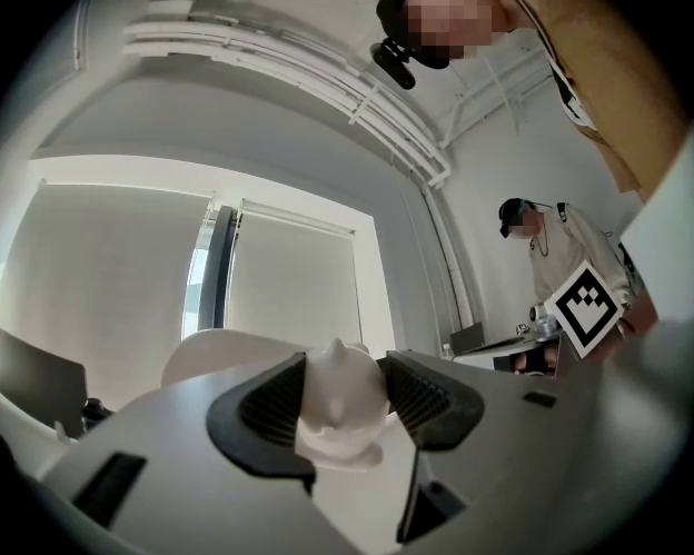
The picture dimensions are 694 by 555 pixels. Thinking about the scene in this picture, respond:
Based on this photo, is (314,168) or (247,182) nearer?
(247,182)

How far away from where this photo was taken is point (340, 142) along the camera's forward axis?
117.6 cm

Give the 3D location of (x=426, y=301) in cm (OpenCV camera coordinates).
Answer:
(56.1, 17.4, 111.2)

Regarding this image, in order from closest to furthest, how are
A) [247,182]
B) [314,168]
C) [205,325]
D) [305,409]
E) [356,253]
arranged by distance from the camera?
[305,409], [205,325], [247,182], [314,168], [356,253]

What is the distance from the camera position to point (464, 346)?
1.03 m

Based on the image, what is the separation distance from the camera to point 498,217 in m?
1.54

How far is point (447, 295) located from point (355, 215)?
110.7cm

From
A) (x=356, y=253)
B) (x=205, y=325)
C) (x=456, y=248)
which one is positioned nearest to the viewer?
(x=205, y=325)

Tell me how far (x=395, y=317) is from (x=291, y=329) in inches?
20.00

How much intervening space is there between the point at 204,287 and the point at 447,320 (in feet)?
5.27

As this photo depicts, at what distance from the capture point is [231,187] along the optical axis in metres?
0.62

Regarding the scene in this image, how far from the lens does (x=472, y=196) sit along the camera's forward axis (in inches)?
70.85

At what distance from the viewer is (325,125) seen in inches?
45.45

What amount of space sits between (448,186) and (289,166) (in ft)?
7.68

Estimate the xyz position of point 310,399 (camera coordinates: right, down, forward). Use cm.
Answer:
(-2.1, 7.0, 8.2)

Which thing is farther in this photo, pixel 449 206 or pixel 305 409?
pixel 449 206

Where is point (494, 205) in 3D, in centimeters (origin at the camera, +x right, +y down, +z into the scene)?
(183.4, -89.4, 158.1)

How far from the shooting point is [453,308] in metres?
1.39

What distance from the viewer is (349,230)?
1104mm

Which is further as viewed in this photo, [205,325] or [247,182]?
[247,182]

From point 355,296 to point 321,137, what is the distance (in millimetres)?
1211

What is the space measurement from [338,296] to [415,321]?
494mm

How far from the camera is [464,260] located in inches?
70.79
